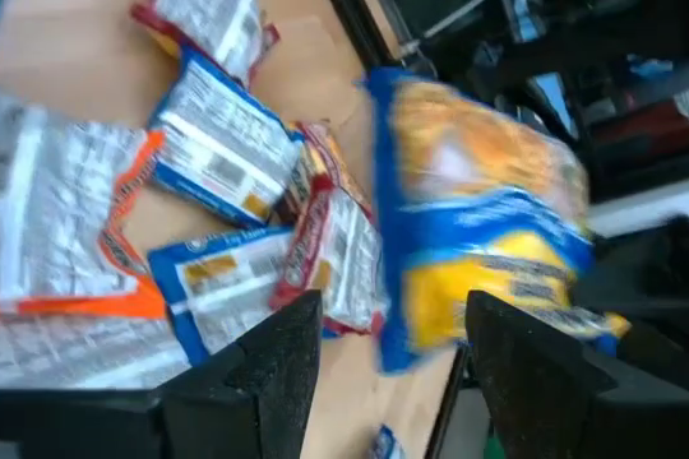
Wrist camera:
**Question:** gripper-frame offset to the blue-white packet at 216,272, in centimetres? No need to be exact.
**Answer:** 12 centimetres left, 8 centimetres down, 19 centimetres forward

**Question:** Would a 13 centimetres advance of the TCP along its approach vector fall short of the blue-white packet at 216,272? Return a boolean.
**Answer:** true

